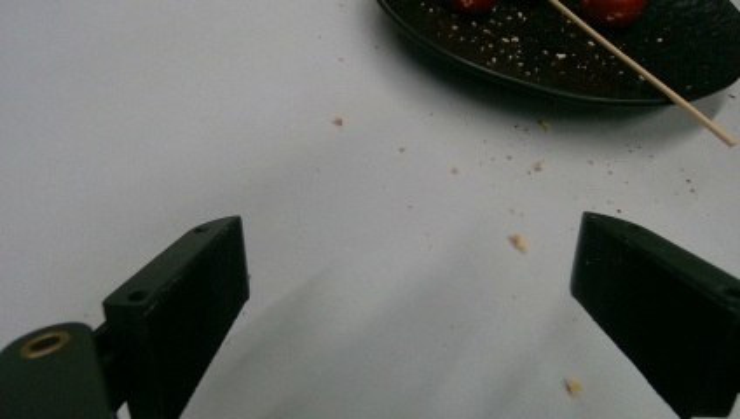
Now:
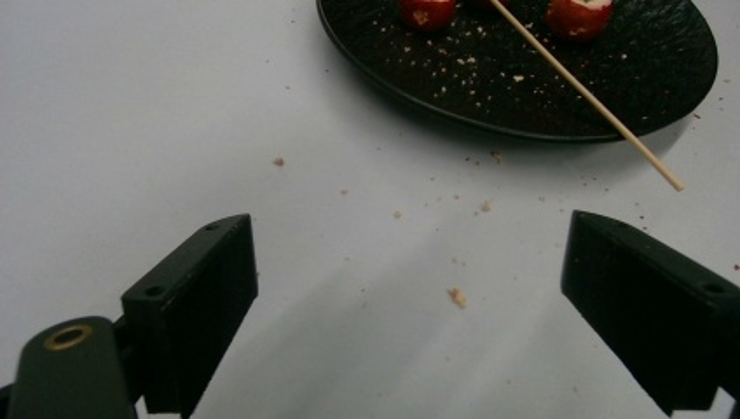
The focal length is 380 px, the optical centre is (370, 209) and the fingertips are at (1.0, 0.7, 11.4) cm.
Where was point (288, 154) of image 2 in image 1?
[347, 115]
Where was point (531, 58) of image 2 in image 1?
[570, 40]
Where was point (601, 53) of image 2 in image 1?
[637, 37]
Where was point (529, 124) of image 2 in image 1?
[579, 89]
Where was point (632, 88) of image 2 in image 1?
[671, 65]
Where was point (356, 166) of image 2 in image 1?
[412, 128]
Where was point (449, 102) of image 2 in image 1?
[499, 69]
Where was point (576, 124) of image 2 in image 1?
[624, 91]
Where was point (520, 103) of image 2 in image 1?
[566, 76]
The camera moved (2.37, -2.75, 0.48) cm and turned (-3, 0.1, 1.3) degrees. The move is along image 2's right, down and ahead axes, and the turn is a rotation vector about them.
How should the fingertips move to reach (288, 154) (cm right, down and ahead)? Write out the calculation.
Same point in image 1: (347, 115)
Lens distortion: small
Corrected for the turn = (347, 115) rotated by (3, -0.1, -1.3) degrees = (344, 94)
Parallax in y = 94 - 154 = -60 px
Pixels from centre = 94 - 209 = -115 px
Depth = (focal length * move down - pixels from centre * move ahead) / parallax = (380 * (-2.75) - (-115) * 0.48) / (-60) = (-1045 - (-55.2)) / (-60) = -989.8 / (-60) = 16.5 cm
Right of the camera = (x - centre x) * depth / focal length = (288 - 370) * 16.5 / 380 = -3.6 cm
Down from the camera = (y - centre y) * depth / focal length = (154 - 209) * 16.5 / 380 = -2.4 cm
Offset = (right, down, depth) - fingertips = (-3.6, -2.4, 16.5) - (1.0, 0.7, 11.4) = (-4.6, -3.1, 5.1) cm
Is that point where the fingertips would close? no
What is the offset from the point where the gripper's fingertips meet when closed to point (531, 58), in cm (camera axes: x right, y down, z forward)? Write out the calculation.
Same point in image 1: (570, 40)
Lens distortion: small
Corrected for the turn = (570, 40) rotated by (3, -0.1, -1.3) degrees = (570, 11)
Parallax in y = 11 - 58 = -47 px
Pixels from centre = 11 - 209 = -198 px
Depth = (focal length * move down - pixels from centre * move ahead) / parallax = (380 * (-2.75) - (-198) * 0.48) / (-47) = (-1045 - (-95.04)) / (-47) = -949.96 / (-47) = 20.2 cm
Right of the camera = (x - centre x) * depth / focal length = (531 - 370) * 20.2 / 380 = 8.6 cm
Down from the camera = (y - centre y) * depth / focal length = (58 - 209) * 20.2 / 380 = -8.0 cm
Offset = (right, down, depth) - fingertips = (8.6, -8.0, 20.2) - (1.0, 0.7, 11.4) = (7.6, -8.7, 8.8) cm
Is that point where the fingertips would close? no
